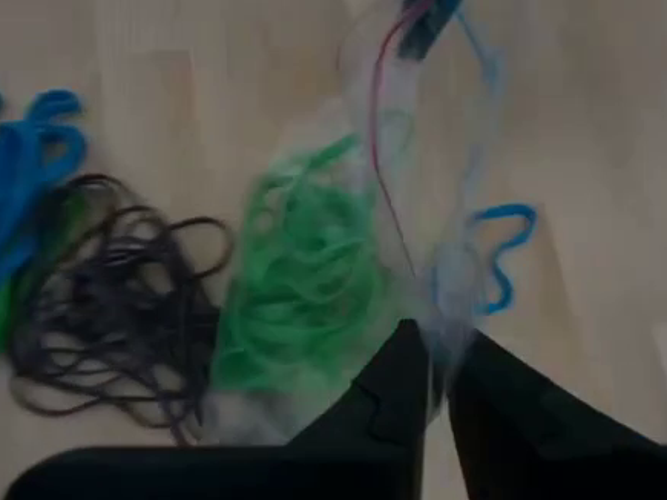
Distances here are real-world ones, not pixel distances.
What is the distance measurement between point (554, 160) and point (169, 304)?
8.27 inches

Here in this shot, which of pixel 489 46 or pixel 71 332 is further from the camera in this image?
pixel 489 46

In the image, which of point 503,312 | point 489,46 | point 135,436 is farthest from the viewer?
point 489,46

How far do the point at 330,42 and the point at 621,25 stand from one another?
184mm

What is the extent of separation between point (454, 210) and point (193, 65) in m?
0.15

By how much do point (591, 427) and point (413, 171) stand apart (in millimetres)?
209

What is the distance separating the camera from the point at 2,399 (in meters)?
0.22

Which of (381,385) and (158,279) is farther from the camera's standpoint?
(158,279)

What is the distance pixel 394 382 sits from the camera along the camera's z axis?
0.241 feet

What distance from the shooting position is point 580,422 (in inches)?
2.33

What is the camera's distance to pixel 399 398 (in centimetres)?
6.8

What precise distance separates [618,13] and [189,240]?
0.949 feet

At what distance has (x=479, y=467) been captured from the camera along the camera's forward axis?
79 millimetres

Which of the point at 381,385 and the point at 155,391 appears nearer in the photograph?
the point at 381,385

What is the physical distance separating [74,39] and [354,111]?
5.68 inches

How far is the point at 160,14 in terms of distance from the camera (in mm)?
271

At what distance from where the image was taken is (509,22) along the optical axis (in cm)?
28.4

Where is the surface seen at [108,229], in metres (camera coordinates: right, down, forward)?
(-0.102, -0.009, 0.239)

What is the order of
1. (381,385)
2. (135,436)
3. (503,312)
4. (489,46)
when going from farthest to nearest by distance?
(489,46) > (503,312) > (135,436) > (381,385)

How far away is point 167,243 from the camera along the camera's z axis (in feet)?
0.78

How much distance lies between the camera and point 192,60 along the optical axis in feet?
0.87

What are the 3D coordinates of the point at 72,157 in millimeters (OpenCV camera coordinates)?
(-116, -42, 238)

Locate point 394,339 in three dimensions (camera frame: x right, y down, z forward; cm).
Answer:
(1.2, 1.7, 9.2)
